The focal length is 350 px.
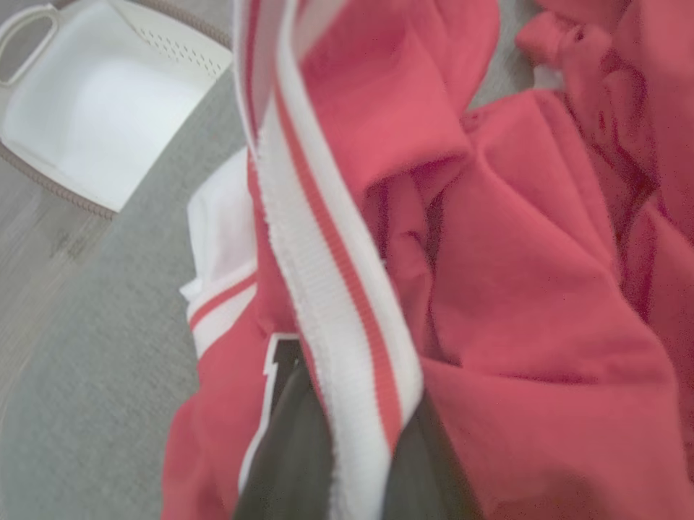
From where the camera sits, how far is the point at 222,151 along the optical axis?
164mm

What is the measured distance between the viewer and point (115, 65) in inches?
18.54

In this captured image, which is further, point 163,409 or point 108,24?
point 108,24

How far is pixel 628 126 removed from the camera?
0.104 metres

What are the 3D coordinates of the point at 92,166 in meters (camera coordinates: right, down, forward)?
(-0.329, -0.121, 0.460)

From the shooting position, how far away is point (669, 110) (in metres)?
0.082

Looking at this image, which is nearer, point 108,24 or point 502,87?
point 502,87

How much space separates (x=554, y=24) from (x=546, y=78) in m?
0.023

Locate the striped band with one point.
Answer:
(326, 289)

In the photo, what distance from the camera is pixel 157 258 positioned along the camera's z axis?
15.5 cm

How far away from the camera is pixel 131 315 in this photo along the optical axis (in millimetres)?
151

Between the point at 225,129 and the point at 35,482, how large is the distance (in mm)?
177

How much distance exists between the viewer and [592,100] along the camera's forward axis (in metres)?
0.115

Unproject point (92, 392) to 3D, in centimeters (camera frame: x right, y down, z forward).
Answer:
(-10.8, 5.6, 14.6)

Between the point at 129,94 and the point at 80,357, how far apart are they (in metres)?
0.451

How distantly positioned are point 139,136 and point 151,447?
0.454m

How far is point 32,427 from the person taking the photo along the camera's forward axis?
150mm

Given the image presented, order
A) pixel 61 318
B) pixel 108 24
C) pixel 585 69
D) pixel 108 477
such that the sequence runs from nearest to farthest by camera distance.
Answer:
pixel 585 69
pixel 108 477
pixel 61 318
pixel 108 24
